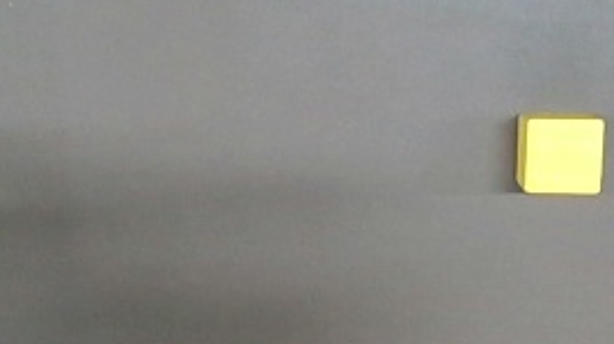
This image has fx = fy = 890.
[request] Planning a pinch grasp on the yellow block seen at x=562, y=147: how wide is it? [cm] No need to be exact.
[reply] Probably around 5 cm.
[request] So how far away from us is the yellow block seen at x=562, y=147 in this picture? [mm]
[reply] 577 mm, roughly.
